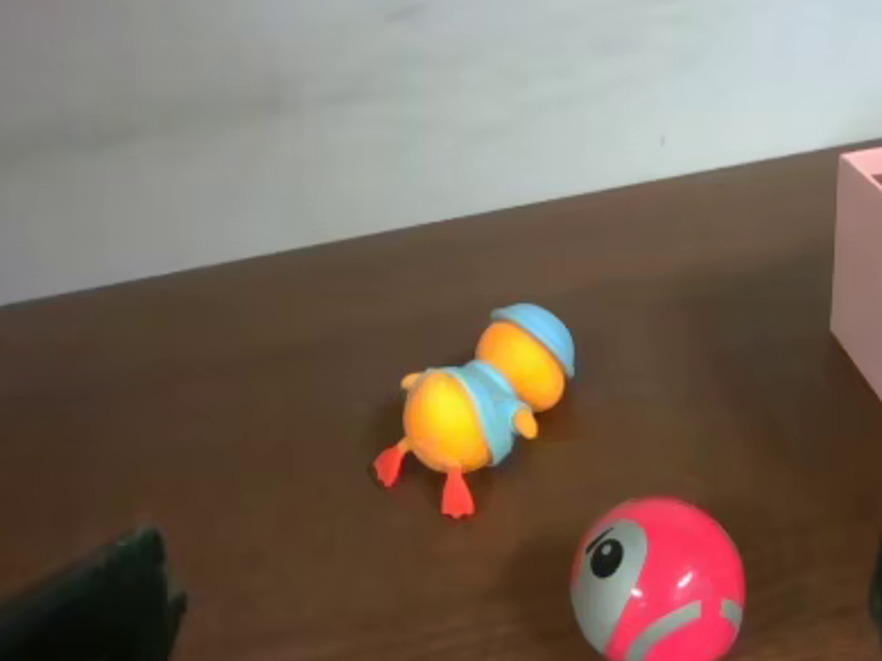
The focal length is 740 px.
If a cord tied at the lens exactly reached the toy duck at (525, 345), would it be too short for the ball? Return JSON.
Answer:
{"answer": "no"}
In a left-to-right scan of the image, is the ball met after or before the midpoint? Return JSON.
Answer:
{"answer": "after"}
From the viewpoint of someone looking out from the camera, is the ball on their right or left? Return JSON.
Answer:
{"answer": "right"}
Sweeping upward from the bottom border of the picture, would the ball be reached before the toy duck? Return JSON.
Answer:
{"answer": "yes"}
